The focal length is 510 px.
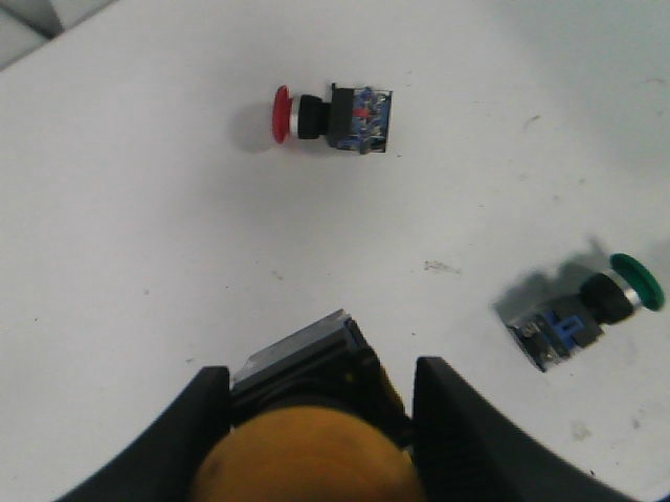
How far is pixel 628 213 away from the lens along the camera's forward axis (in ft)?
1.076

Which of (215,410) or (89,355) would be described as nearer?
(215,410)

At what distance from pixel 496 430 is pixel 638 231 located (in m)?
0.301

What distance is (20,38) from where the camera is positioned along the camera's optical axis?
352 mm

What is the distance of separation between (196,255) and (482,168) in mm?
191

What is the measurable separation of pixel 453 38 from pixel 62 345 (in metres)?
0.326

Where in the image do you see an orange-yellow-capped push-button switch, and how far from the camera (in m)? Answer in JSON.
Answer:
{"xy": [304, 465], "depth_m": 0.075}

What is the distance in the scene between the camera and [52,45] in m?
0.361

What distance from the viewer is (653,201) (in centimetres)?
32.8

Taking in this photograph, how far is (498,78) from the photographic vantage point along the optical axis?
34.6 cm

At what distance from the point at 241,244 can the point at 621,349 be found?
9.64 inches

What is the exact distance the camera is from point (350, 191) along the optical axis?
0.328 m

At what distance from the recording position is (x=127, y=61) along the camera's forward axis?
1.162 feet

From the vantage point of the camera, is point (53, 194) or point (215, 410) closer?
point (215, 410)

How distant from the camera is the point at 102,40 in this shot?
0.358 m

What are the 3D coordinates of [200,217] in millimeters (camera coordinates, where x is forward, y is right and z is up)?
(335, -88, 7)

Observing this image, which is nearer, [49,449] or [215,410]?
[215,410]

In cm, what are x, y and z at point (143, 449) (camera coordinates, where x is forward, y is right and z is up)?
(7.2, -2.7, -3.1)
